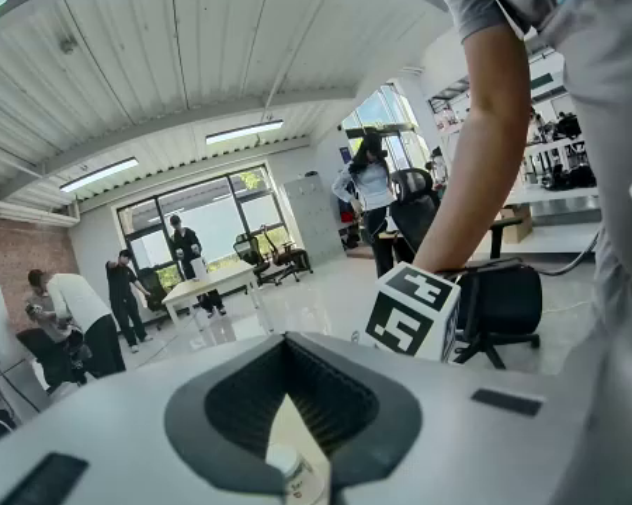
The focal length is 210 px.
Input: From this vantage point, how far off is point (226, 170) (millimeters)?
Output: 4036 mm from the camera.
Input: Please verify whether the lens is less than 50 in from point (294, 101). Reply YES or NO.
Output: NO.
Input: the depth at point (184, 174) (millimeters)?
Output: The depth is 3682 mm.
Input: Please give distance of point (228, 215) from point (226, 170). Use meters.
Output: I get 0.987 m.
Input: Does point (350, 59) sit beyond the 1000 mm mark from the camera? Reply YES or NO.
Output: YES.
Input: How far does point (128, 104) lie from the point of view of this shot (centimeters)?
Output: It's roughly 152.6 cm from the lens.
